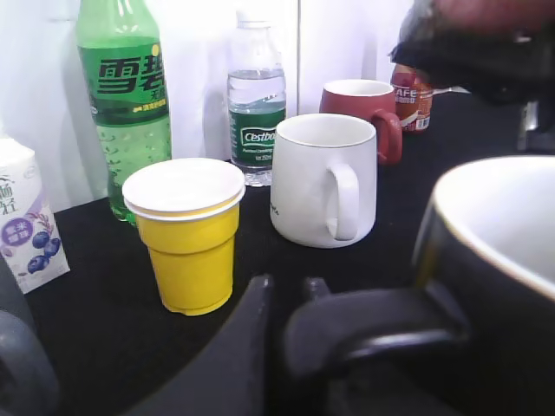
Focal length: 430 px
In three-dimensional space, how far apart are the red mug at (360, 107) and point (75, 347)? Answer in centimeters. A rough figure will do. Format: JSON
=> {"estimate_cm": 33}
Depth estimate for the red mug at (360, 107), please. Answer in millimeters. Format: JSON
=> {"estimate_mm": 443}
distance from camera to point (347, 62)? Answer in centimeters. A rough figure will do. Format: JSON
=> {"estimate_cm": 59}
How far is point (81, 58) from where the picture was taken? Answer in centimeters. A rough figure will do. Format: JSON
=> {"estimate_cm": 32}
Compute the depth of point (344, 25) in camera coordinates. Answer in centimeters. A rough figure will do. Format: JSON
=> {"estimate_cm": 56}
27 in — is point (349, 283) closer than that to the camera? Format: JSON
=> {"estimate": true}
